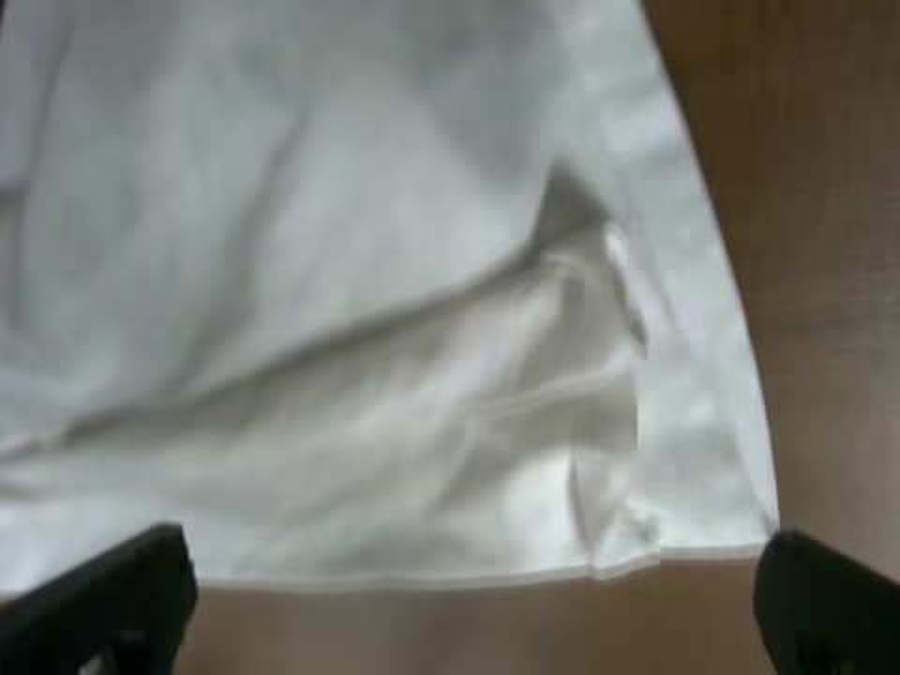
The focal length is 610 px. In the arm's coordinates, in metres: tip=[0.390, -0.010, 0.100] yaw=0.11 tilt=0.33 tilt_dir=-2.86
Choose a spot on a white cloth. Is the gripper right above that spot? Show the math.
White cloth: pixel (244, 175)
Where the gripper would land: (590, 293)
Offset right in the image ≈ -0.122 m
Offset up in the image ≈ 0.027 m
Image right, in the arm's axes = (cos(yaw), sin(yaw)) = (cos(0.11), sin(0.11)) = (0.994, 0.110)
Image up, in the arm's axes = (-sin(yaw), cos(yaw)) = (-0.110, 0.994)
Move = offset right × image right + offset up × image up = -0.122 × (0.994, 0.110) + 0.027 × (-0.110, 0.994) = (-0.124, 0.013) m
Target = tip + move = (0.390, -0.010) + (-0.124, 0.013) = (0.266, 0.003) m
Length of the move = √((-0.124)² + 0.013²) = 0.125 m
Lined up (within 0.02 m)? 0.125 ≥ 0.02, so no
